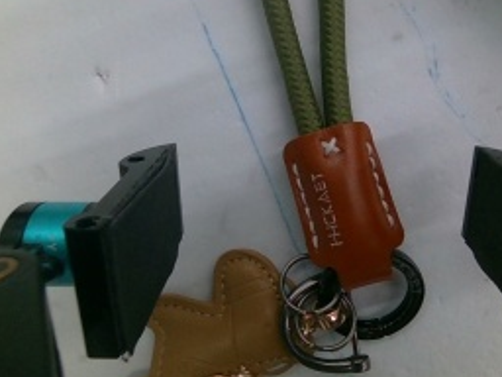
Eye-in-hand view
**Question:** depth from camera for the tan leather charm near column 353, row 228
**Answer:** 103 millimetres or so.

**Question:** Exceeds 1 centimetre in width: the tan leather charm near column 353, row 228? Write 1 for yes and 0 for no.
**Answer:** 1

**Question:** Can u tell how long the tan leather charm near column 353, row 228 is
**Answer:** Somewhere around 39 millimetres.

